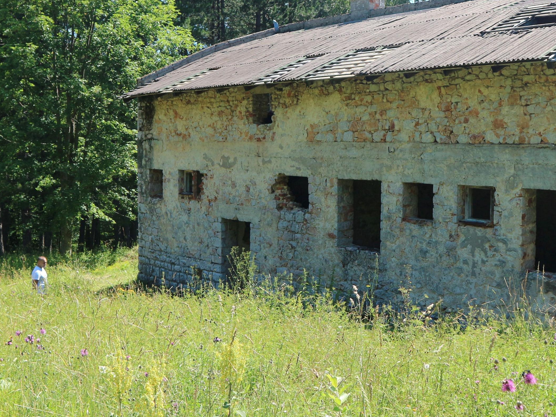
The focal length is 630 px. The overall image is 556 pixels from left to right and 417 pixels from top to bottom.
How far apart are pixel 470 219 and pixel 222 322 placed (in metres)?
3.79

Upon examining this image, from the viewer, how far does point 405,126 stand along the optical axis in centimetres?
898

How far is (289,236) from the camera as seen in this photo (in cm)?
1083

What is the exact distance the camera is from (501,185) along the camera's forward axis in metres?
7.91

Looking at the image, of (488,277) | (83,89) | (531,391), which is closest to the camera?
(531,391)

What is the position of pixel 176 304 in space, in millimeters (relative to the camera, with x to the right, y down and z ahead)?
(-1281, 1216, 8137)

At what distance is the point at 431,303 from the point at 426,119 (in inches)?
102

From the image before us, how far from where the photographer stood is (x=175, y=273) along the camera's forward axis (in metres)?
13.6

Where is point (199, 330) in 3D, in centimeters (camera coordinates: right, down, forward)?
(-74, 116, 610)

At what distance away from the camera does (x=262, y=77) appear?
34.2 ft

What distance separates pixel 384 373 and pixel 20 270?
43.9ft

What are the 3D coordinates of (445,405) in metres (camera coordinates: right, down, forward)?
(1.17, 1.37, 4.39)

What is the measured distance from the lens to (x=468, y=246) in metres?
8.32

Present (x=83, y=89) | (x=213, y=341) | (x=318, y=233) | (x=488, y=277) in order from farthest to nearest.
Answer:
(x=83, y=89), (x=318, y=233), (x=488, y=277), (x=213, y=341)

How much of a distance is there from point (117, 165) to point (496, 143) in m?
12.4

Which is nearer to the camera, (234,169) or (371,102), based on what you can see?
(371,102)

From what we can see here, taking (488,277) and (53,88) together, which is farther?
(53,88)

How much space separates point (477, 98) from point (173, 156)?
289 inches

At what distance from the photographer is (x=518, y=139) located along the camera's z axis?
7699 mm

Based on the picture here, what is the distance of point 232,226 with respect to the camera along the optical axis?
41.4 ft

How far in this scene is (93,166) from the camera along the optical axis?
57.0 ft

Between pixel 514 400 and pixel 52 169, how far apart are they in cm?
1576

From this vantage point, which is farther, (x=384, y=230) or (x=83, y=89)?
(x=83, y=89)
